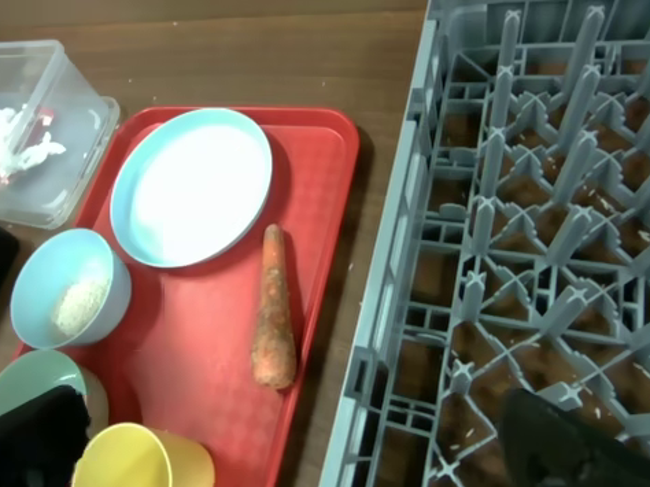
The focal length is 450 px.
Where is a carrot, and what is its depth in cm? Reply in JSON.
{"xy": [274, 361], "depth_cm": 33.7}
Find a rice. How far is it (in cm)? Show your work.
Pixel: (77, 309)
Opposite edges: (58, 330), (99, 278)
Size in pixels = sqrt((99 - 58)^2 + (330 - 278)^2) = 66 px
Real size: about 6.4 cm
Depth = focal length * real size / size in pixels = 450 * 6.4 / 66 = 43.6 cm
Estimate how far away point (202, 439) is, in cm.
36.5
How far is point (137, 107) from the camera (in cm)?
56.2
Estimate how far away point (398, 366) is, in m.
0.34
